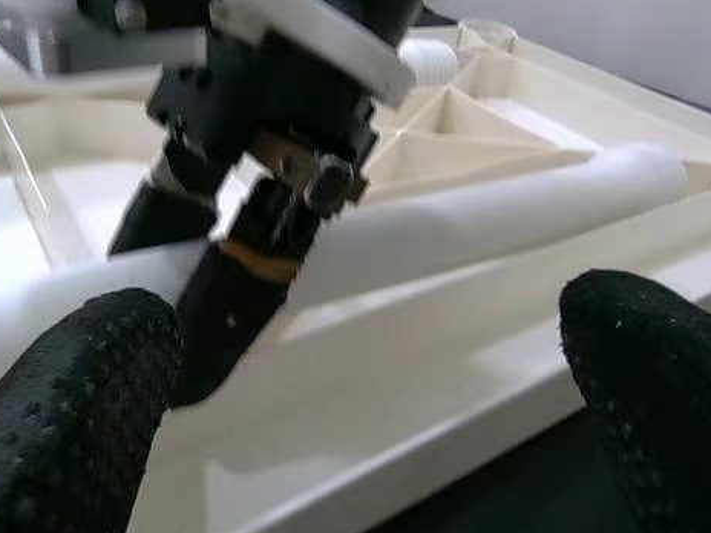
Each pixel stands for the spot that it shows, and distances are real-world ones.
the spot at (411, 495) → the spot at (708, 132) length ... 14.0 in.
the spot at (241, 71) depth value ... 5.5 in.
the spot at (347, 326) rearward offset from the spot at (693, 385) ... 5.1 in.
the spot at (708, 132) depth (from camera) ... 16.4 in.
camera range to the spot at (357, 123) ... 6.1 in.
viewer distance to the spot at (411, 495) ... 7.3 in.
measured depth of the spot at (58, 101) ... 11.8 in.
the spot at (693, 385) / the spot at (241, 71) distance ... 4.3 in.
